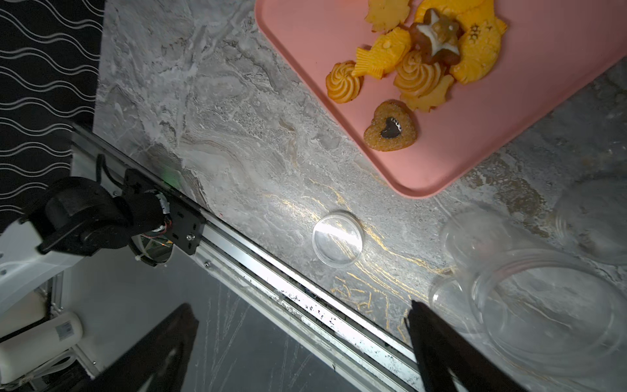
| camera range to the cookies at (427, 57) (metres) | 0.188 |
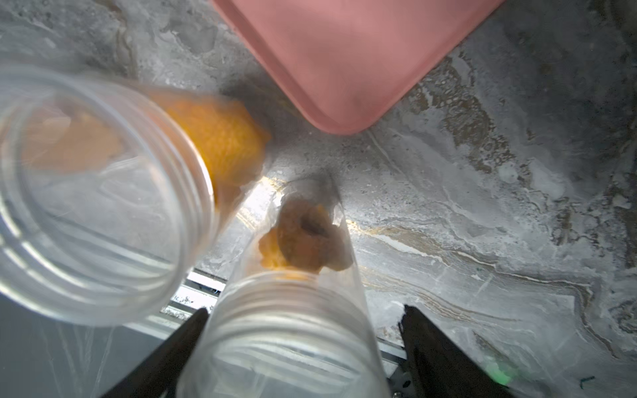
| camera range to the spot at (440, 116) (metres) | 0.158 |
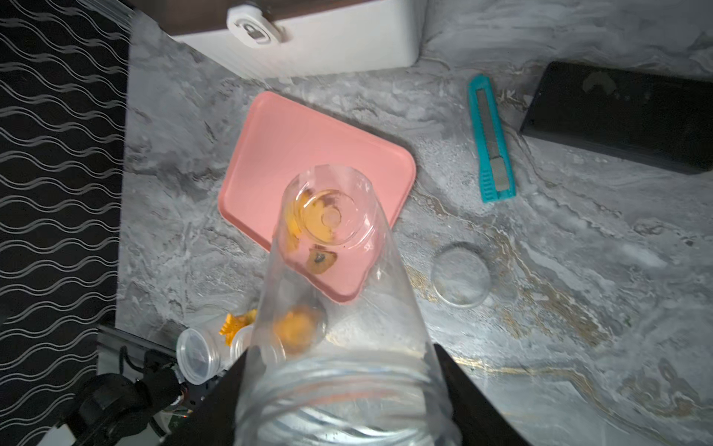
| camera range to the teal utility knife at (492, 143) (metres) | 0.290 |
